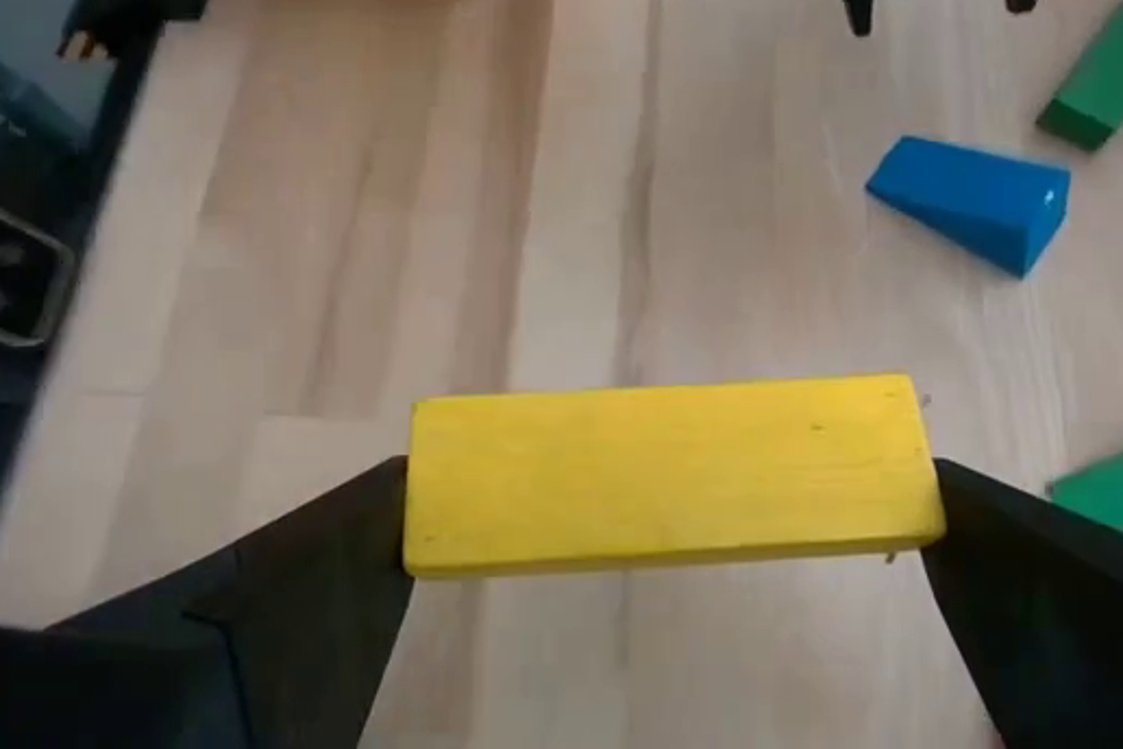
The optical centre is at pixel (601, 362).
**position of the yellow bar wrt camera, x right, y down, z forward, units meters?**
(0.023, 0.015, 0.098)

